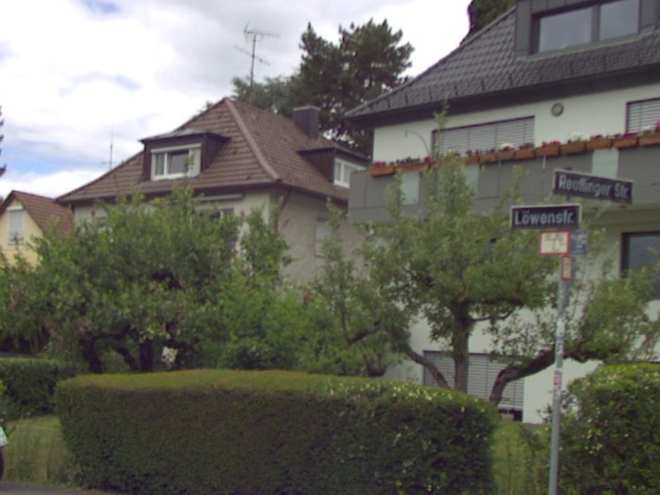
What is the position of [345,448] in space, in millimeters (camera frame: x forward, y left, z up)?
(8492, -119, -1758)

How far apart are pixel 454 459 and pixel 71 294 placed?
5.49 metres

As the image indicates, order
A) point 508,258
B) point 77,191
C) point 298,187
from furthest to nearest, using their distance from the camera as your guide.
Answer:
point 77,191 → point 298,187 → point 508,258

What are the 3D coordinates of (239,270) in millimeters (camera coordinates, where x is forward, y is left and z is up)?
(12642, 1248, -300)

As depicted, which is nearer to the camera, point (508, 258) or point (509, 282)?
point (509, 282)

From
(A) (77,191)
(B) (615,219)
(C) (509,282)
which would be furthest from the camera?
(A) (77,191)

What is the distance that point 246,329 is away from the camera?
1213 centimetres

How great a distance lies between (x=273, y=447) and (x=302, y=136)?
106ft

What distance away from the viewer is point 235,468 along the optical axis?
348 inches

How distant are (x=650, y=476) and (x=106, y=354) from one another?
855cm

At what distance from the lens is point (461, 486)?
27.8ft

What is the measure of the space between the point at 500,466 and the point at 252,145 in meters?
26.5

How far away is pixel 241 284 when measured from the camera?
12227 millimetres

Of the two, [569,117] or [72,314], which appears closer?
[72,314]

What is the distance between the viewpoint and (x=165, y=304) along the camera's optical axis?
13661 millimetres

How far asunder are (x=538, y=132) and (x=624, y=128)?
1.98m

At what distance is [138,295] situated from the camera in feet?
38.8

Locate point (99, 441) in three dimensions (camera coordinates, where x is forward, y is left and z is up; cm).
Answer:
(976, 246, -201)

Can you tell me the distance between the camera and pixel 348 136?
54.0 m

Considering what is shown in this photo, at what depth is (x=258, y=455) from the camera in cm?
875

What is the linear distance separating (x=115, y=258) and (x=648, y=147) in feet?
39.1

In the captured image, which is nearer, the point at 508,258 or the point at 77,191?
the point at 508,258

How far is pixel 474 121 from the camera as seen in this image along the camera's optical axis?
24.2 m
